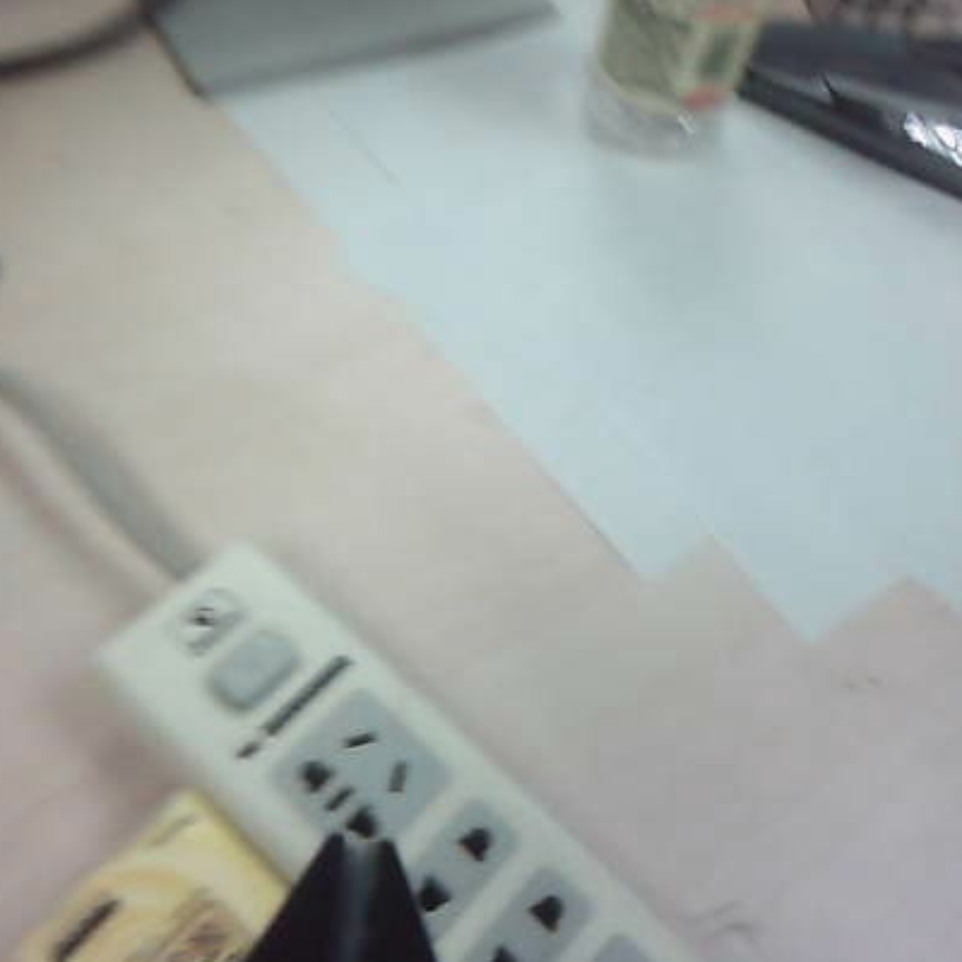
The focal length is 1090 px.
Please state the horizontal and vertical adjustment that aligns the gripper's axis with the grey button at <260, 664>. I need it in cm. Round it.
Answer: Left: 5 centimetres, then down: 12 centimetres.
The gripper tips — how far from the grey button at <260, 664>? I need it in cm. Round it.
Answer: 20 centimetres.
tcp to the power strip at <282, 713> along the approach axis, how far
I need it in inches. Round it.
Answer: 6 inches.
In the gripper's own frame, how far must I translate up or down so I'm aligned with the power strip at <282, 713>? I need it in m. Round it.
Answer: Down: 0.13 metres.
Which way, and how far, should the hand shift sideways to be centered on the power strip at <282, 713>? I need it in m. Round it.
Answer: Left: 0.04 metres.
